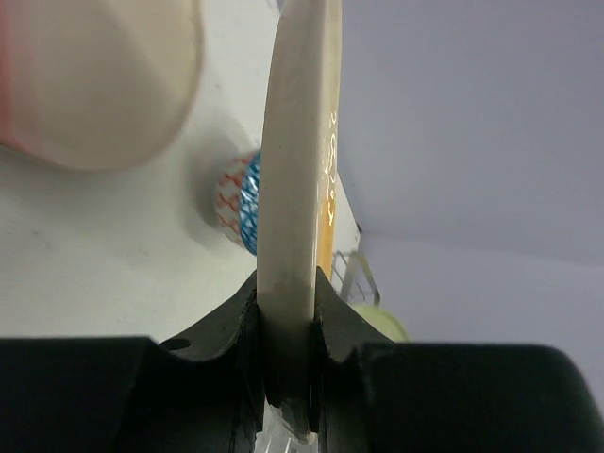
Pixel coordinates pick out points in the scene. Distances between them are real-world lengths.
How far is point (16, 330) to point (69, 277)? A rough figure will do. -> Approximately 4 cm.
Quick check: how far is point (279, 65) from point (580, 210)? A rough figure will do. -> Approximately 80 cm.
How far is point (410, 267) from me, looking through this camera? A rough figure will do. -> Approximately 102 cm.
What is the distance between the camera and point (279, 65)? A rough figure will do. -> Approximately 10 cm.
